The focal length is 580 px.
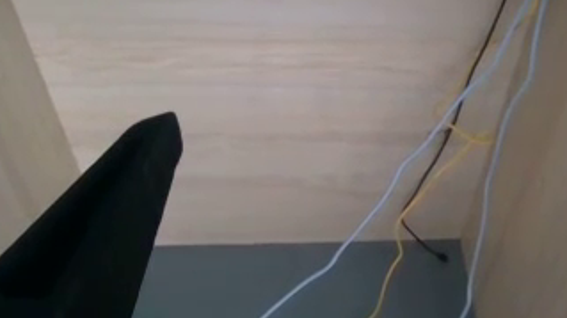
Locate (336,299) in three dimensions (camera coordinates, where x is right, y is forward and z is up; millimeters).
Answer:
(108, 1154, -275)

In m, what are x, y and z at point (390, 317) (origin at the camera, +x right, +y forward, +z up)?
(0.206, 1.120, -0.305)

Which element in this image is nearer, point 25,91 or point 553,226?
point 553,226

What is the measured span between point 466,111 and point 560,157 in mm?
236

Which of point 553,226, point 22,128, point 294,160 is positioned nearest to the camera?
point 553,226

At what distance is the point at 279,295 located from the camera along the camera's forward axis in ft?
3.833

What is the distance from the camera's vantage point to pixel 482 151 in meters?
1.032

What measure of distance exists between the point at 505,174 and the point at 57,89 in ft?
2.345

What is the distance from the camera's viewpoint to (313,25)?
87.6cm

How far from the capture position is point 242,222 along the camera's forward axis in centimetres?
120.0

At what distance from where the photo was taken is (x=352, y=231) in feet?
4.000

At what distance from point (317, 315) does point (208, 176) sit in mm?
331

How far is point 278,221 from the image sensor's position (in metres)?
1.195

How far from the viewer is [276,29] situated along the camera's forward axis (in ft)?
2.898

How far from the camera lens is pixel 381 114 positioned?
0.991m

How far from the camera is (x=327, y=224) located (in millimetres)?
1199

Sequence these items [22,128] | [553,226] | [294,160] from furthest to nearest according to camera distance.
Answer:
[294,160] > [22,128] > [553,226]

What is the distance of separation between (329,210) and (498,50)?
0.464m

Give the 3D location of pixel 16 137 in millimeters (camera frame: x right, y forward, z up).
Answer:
(-355, 872, 27)

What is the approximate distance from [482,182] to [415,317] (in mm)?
288

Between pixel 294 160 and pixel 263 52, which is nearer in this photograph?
pixel 263 52

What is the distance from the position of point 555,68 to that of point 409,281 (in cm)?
55.1
